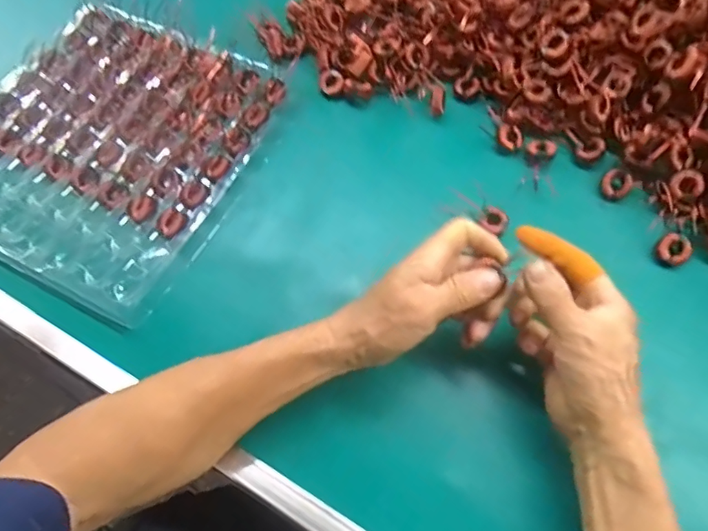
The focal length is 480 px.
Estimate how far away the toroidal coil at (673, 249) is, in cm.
40.8
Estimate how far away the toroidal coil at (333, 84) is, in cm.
49.3
